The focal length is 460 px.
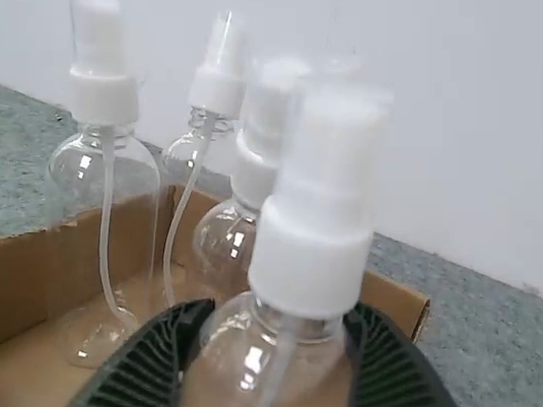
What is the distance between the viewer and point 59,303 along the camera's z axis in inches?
8.80

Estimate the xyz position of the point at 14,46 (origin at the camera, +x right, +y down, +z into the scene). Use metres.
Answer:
(-0.279, -0.171, 0.514)

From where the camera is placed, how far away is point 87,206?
0.180 meters

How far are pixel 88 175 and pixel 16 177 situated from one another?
0.214 m

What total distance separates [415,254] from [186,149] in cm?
22.7

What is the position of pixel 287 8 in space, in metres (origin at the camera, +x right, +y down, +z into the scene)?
(0.013, -0.152, 0.362)

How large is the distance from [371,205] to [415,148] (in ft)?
0.195

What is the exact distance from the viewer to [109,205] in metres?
0.180

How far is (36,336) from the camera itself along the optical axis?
0.212 metres

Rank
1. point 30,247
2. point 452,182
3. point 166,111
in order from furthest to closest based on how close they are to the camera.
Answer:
1. point 166,111
2. point 452,182
3. point 30,247

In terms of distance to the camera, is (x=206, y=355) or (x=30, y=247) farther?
(x=30, y=247)

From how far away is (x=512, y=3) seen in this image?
293 millimetres

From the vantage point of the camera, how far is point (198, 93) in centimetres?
19.4

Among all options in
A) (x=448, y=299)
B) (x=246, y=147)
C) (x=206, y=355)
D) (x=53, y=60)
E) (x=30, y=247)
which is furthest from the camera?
(x=53, y=60)

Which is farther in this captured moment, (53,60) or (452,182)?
(53,60)

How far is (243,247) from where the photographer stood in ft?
0.474

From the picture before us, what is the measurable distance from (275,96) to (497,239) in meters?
0.283

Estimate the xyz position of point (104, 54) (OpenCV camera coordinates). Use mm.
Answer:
(-55, -49, 156)

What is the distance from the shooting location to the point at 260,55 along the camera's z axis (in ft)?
1.260

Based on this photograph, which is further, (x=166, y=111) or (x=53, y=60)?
(x=53, y=60)

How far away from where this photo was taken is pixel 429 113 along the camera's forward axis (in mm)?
335

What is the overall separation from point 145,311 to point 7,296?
63mm

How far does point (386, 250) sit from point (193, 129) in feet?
0.686
